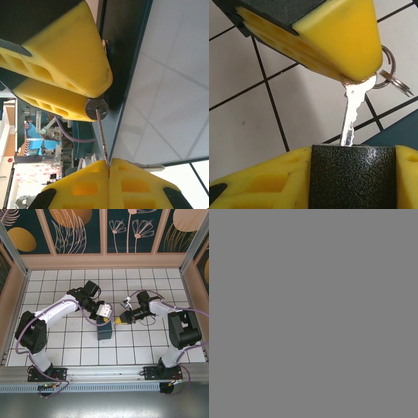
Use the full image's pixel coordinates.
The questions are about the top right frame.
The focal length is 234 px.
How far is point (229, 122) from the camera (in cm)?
27.6
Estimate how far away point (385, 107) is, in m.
0.238
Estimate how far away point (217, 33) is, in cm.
32.5
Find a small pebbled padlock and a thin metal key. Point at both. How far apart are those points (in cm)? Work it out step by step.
Small pebbled padlock: at (351, 174), depth: about 8.2 cm
Thin metal key: at (350, 109), depth: about 10.0 cm
Gap in the image plane: about 2.0 cm
Depth gap = 10.0 - 8.2 = 1.8 cm
Straight-line distance = sqrt(gap in the image plane^2 + depth gap^2) = sqrt(2.0^2 + 1.8^2) = 2.7 cm
